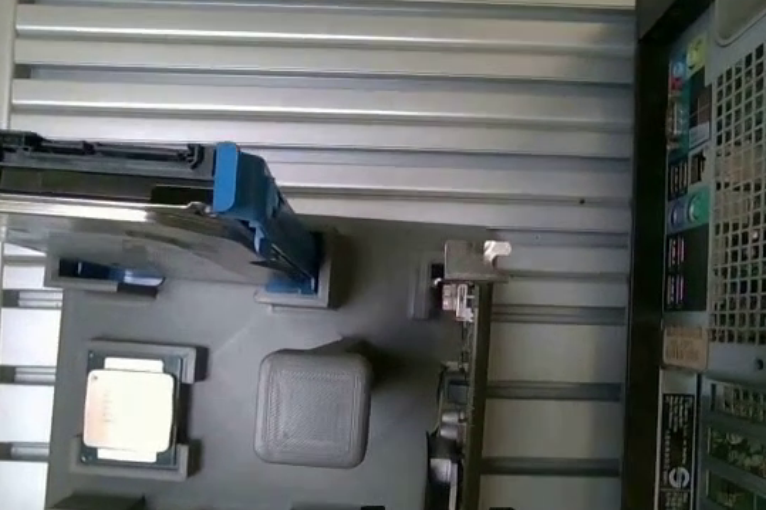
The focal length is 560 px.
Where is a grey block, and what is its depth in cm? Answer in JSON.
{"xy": [311, 407], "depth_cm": 14.3}
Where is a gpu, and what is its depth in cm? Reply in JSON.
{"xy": [455, 431], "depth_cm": 21.6}
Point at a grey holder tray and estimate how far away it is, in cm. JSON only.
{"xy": [225, 317], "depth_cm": 28.5}
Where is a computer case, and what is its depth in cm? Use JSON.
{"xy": [765, 176], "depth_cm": 20.0}
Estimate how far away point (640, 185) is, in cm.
27.4
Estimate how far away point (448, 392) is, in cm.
21.7
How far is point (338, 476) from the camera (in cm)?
28.3
